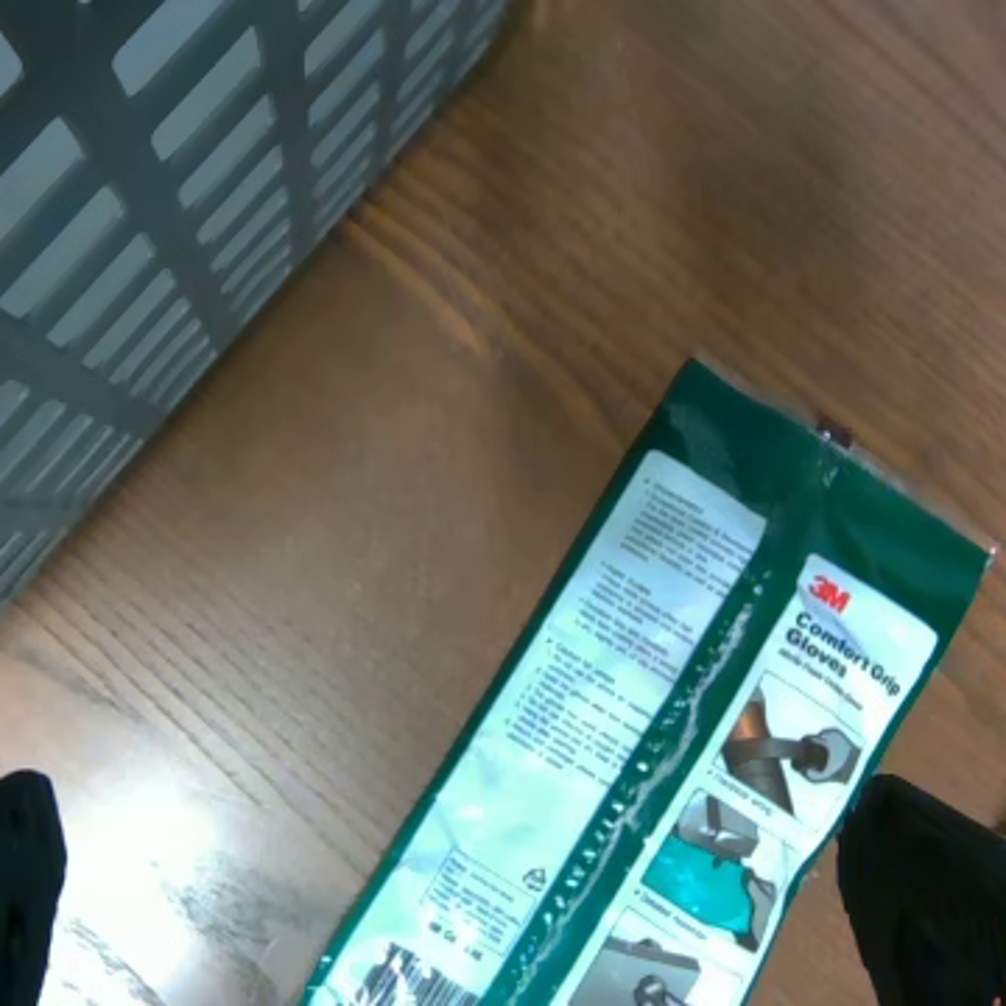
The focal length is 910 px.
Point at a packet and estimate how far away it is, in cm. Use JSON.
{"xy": [758, 596], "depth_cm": 33.1}
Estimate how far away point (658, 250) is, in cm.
35.3
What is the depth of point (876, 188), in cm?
36.0
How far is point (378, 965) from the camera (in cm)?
31.0
